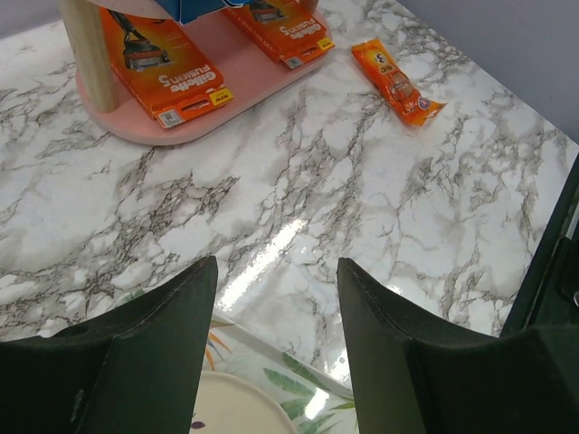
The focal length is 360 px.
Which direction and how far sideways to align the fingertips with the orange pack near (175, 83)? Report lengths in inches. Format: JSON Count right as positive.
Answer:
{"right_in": -5.1}
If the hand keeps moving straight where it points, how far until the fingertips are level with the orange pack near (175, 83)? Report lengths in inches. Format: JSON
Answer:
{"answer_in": 12.0}
